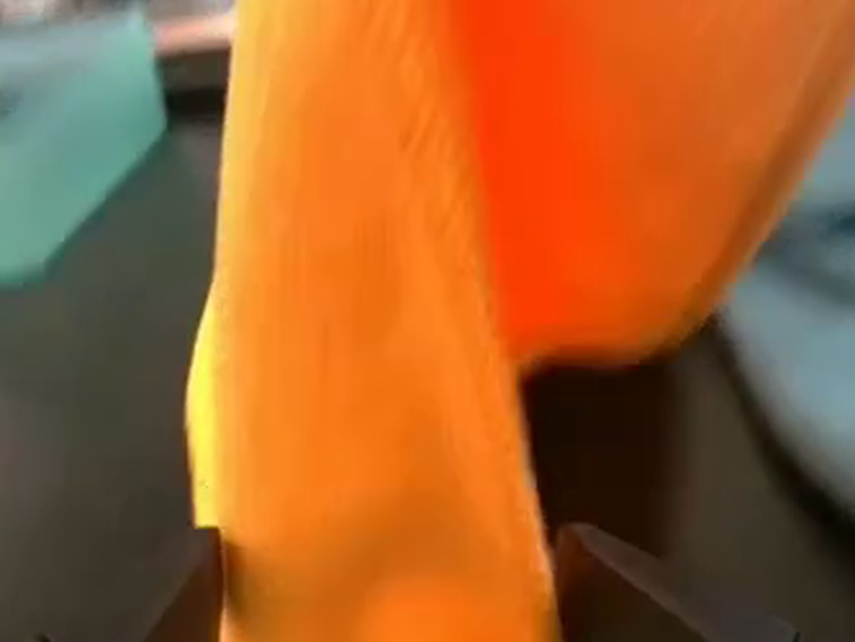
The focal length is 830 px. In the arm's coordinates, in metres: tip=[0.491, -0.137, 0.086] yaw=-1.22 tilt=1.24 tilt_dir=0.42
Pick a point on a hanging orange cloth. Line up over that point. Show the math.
Hanging orange cloth: pixel (386, 468)
Going straight down, the gripper lands at: (394, 567)
Error right in the image ≈ 0.001 m
Error up in the image ≈ 0.004 m
Image right, in the arm's axes = (cos(yaw), sin(yaw)) = (cos(-1.22), sin(-1.22)) = (0.344, -0.939)
Image up, in the arm's axes = (-sin(yaw), cos(yaw)) = (0.939, 0.344)
Move = error right · image right + error up · image up = 0.001 · (0.344, -0.939) + 0.004 · (0.939, 0.344) = (0.004, 0.000) m
Goal = tip + move = (0.491, -0.137) + (0.004, 0.000) = (0.495, -0.137) m
Length of the move = √(0.004² + 0.000²) = 0.004 m
Lined up before moving (within 0.02 m)? 0.004 < 0.02, so yes
